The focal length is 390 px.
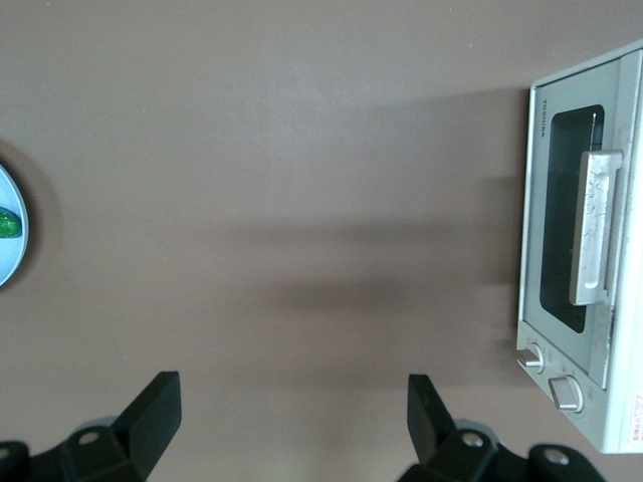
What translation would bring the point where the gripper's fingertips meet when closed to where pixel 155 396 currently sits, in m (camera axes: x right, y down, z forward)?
(-0.043, -0.005, -0.036)

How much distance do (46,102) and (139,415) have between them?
53.7 centimetres

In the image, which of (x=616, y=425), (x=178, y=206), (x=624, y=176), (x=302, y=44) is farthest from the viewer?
(x=178, y=206)

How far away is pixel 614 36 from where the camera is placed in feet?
1.54

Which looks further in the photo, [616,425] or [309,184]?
[309,184]

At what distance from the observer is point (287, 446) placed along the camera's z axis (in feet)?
1.94

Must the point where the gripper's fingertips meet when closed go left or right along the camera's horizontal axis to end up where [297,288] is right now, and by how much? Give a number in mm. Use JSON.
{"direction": "left", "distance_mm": 29}

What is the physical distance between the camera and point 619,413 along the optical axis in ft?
1.13

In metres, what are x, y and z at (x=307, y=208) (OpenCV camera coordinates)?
(-0.024, -0.044, 0.515)

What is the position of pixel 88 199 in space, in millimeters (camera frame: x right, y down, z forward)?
(-317, -57, 514)

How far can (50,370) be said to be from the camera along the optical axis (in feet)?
1.85

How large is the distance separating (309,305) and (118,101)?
0.36m

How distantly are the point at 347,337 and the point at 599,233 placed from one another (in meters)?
0.34

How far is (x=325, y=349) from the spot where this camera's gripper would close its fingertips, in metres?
0.41

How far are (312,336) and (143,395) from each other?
0.45 m

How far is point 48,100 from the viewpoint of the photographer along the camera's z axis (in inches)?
19.22

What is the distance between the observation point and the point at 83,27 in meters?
0.47

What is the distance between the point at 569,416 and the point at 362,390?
10.39 inches

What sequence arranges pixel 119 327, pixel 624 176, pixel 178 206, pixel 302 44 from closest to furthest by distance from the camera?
pixel 624 176 → pixel 302 44 → pixel 178 206 → pixel 119 327

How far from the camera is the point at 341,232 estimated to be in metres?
0.52

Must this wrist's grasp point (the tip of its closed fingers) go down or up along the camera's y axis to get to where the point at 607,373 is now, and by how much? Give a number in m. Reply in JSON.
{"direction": "down", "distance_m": 0.066}

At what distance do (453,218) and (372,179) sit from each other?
4.77 inches

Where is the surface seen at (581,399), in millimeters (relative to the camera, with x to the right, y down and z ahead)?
(256, 158, 384)

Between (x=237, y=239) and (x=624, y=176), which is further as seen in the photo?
(x=237, y=239)

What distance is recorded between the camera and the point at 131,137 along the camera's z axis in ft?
1.63

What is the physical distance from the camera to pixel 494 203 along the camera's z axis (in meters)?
0.51
